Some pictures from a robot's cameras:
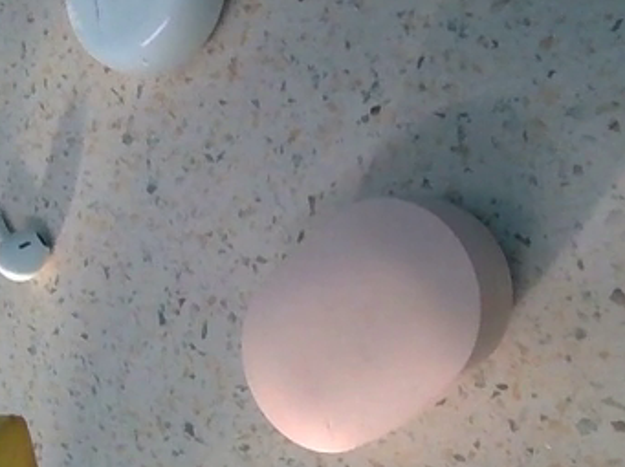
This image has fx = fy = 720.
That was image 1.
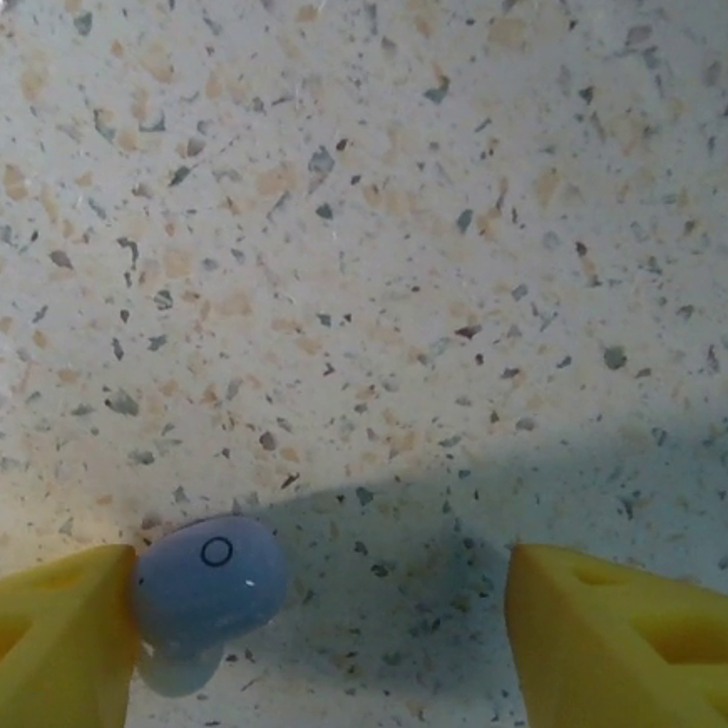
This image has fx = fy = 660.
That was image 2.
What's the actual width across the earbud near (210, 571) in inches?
approx. 0.9 inches
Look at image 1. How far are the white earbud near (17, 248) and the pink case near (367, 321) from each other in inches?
approx. 5.4 inches
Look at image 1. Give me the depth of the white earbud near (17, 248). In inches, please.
approx. 8.9 inches
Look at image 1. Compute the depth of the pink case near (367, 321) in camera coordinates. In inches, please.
approx. 5.4 inches
